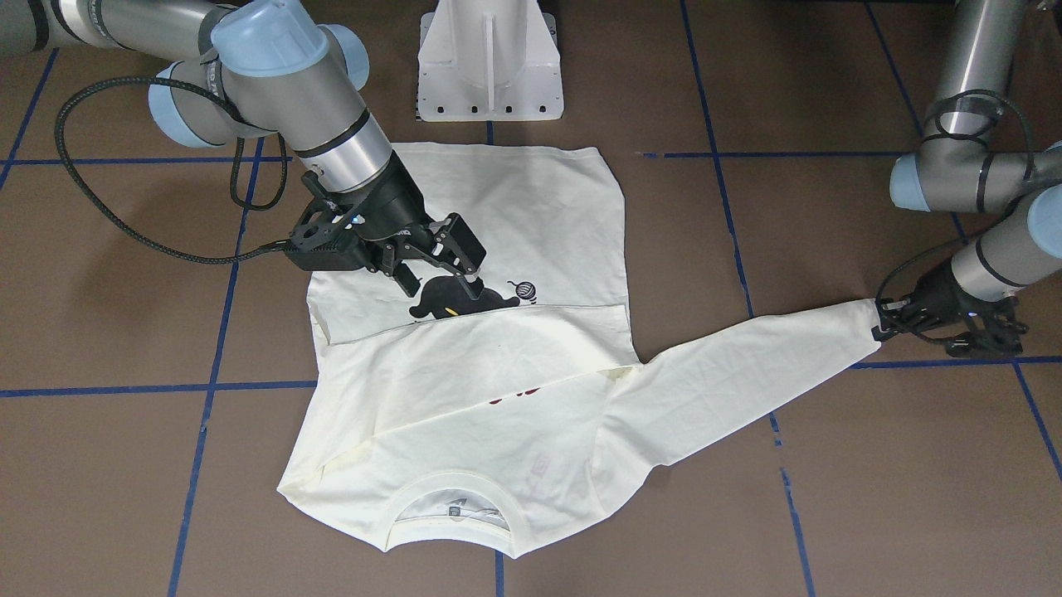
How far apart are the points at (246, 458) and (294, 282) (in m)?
0.267
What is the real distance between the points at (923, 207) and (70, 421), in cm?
119.0
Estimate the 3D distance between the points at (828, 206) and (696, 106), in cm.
29.8
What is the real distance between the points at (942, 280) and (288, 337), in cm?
89.0
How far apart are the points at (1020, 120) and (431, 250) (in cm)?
118.9
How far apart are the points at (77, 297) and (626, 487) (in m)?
0.851
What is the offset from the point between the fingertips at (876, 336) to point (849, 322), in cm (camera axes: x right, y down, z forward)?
-3.5, -2.1, 1.2
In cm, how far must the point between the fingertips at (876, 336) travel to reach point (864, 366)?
4.9
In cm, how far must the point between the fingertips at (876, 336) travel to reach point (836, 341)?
5.7
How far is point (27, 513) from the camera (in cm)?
73.0
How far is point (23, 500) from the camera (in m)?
0.737
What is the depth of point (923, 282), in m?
0.747
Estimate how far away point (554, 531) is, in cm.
74.7
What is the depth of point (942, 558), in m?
0.756
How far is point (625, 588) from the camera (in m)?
0.726
